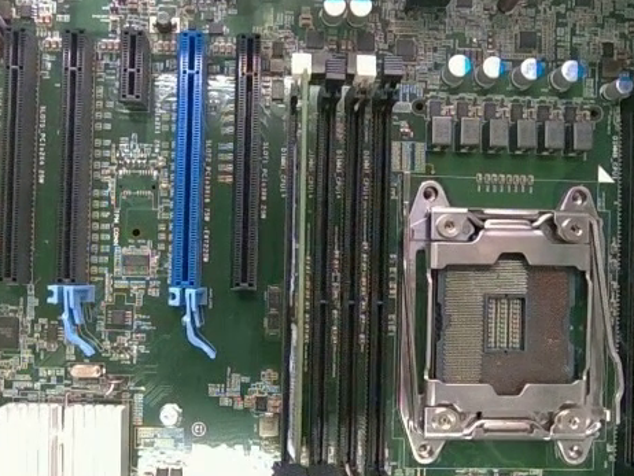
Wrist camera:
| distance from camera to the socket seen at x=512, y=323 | 203 mm. |
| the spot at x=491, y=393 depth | 196 mm. |
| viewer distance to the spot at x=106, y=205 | 195 mm. |
